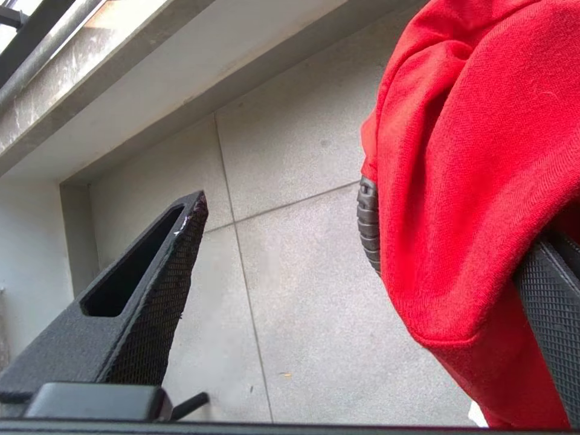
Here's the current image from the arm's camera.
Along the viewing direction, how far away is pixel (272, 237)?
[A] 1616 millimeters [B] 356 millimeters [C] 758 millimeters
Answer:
C
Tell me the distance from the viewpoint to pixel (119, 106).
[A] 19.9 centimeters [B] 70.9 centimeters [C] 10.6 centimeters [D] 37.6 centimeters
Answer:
B
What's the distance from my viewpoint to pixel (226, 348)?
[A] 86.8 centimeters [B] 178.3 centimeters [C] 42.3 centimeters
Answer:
A
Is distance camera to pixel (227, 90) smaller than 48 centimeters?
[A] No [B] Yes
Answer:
A
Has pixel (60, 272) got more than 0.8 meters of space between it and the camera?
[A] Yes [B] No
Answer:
A
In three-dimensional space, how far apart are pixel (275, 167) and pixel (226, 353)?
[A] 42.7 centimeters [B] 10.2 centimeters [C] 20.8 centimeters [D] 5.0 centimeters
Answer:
A
